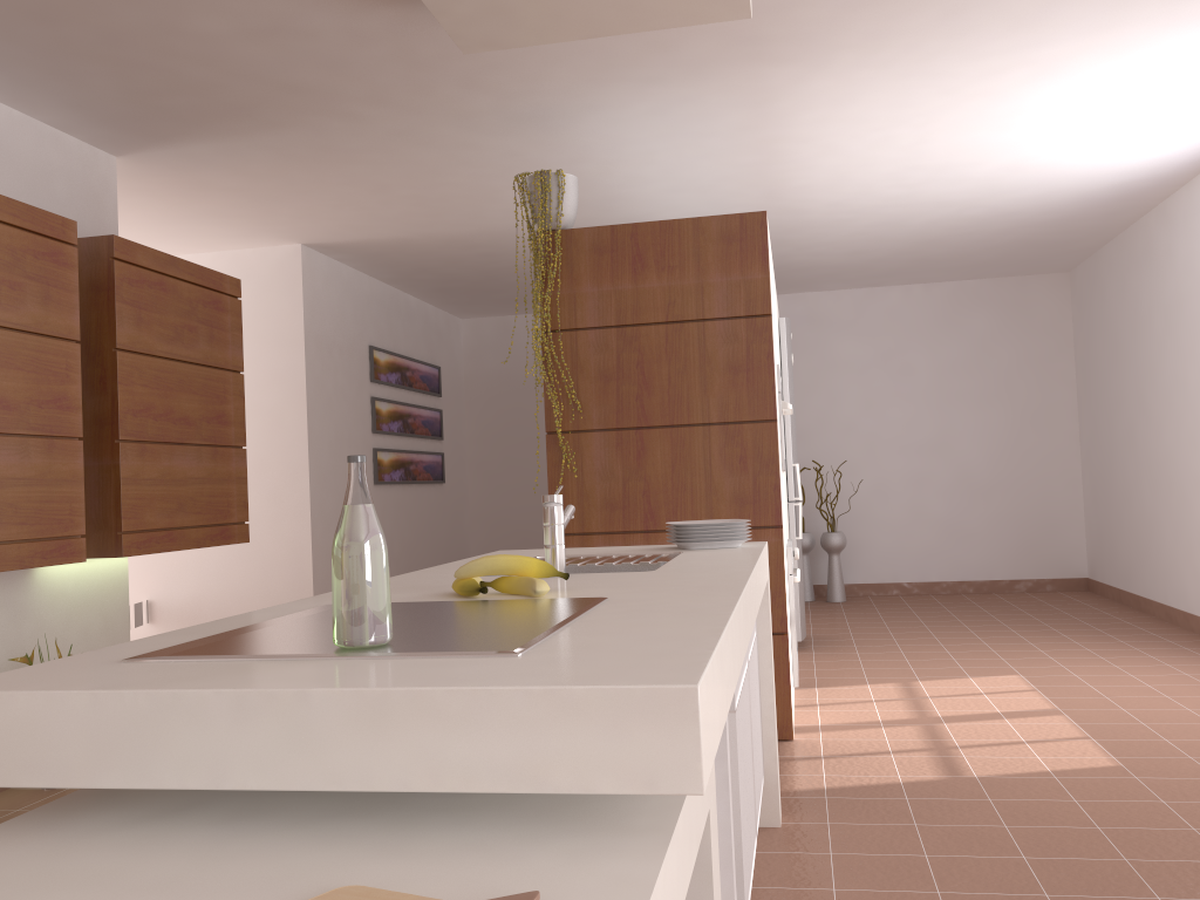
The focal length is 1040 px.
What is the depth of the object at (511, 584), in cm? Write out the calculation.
Edge pixels: (481, 584), (549, 590)
True size ≈ 11.9 cm
Size in the image = √((549 − 481)² + (590 − 584)²) = 68 px
Distance = focal length × true size ÷ size in the image = 1040 × 11.9 ÷ 68 = 182.0 cm
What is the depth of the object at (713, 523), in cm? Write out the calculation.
Edge pixels: (666, 523), (750, 523)
True size ≈ 23.5 cm
Size in the image = 750 − 666 = 84 px
Distance = focal length × true size ÷ size in the image = 1040 × 23.5 ÷ 84 = 291.0 cm
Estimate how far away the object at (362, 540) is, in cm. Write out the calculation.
Edge pixels: (355, 455), (363, 647)
True size ≈ 23.4 cm
Size in the image = √((363 − 355)² + (647 − 455)²) = 192 px
Distance = focal length × true size ÷ size in the image = 1040 × 23.4 ÷ 192 = 126.8 cm
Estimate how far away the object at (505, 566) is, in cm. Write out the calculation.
Edge pixels: (454, 573), (567, 574)
True size ≈ 20.1 cm
Size in the image = √((567 − 454)² + (574 − 573)²) = 113 px
Distance = focal length × true size ÷ size in the image = 1040 × 20.1 ÷ 113 = 185.0 cm
